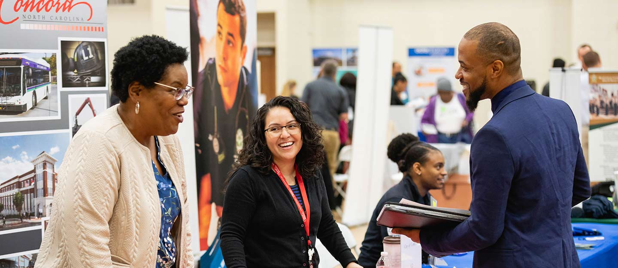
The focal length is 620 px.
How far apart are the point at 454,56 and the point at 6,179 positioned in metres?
10.5

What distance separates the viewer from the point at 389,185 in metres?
7.15

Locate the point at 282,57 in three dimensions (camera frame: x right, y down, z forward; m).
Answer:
(-0.54, -1.56, 12.63)

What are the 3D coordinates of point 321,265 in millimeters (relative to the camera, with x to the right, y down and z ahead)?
(60, 640, 3023)

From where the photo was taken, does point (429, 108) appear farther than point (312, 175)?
Yes

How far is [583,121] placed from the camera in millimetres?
4680

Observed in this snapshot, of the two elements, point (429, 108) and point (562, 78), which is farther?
point (429, 108)

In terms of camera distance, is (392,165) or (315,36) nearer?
(392,165)

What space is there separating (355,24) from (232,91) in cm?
1057

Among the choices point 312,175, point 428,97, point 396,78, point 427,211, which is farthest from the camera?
point 428,97

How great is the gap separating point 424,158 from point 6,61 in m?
2.00

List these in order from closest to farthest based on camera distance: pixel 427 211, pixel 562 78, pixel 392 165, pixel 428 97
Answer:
pixel 427 211 < pixel 562 78 < pixel 392 165 < pixel 428 97

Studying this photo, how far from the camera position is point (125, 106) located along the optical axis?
187 cm

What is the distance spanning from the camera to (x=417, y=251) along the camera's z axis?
2494 millimetres

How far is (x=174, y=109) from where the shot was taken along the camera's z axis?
6.16 ft

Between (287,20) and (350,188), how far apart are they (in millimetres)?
6717

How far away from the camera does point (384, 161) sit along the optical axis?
22.5 feet

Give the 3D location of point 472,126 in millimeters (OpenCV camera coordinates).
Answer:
(2225, -105, 8430)

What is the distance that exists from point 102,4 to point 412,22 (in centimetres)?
1158

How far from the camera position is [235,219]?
2.26 m

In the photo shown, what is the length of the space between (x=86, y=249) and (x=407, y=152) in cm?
203

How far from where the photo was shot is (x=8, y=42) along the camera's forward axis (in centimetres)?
246

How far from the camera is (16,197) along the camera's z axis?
252cm
